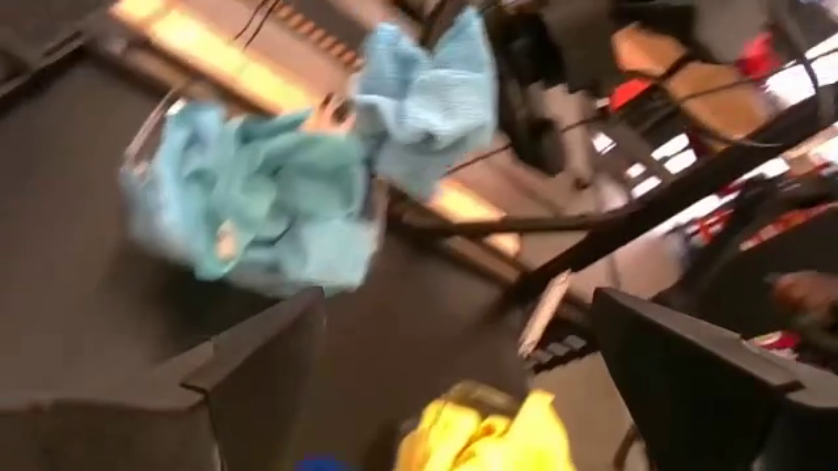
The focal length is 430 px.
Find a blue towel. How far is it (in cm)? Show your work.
Pixel: (254, 181)
Edges: (124, 189), (365, 209)
Size in pixels = √((365 − 124)² + (209 − 189)²) = 242 px
True size ≈ 21.2 cm
Depth = focal length × true size / size in pixels = 430 × 21.2 / 242 = 37.7 cm
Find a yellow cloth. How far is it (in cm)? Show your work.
Pixel: (458, 442)
Edges: (415, 430), (564, 430)
Size in pixels = 564 − 415 = 149 px
True size ≈ 16.4 cm
Depth = focal length × true size / size in pixels = 430 × 16.4 / 149 = 47.3 cm
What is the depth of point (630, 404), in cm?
9.2
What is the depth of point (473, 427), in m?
0.46
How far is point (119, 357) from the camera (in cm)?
38.3
